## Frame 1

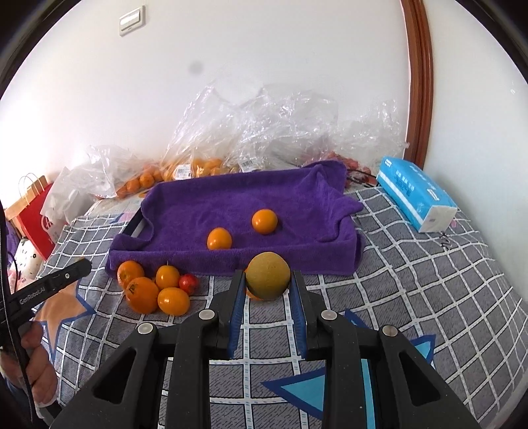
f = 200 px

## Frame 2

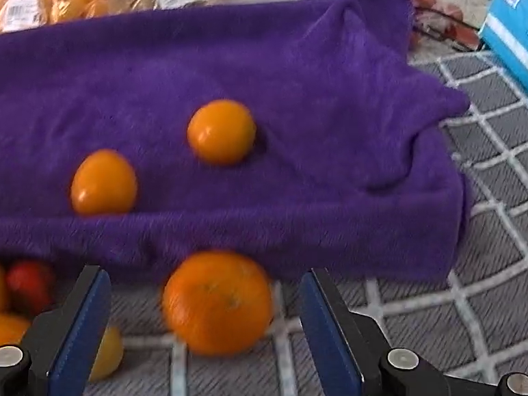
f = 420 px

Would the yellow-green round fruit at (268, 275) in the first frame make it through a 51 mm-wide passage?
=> yes
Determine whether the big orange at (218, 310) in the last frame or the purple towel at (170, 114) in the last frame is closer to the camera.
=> The big orange is closest.
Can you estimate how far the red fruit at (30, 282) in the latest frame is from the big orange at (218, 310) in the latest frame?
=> Best guess: 82 mm.
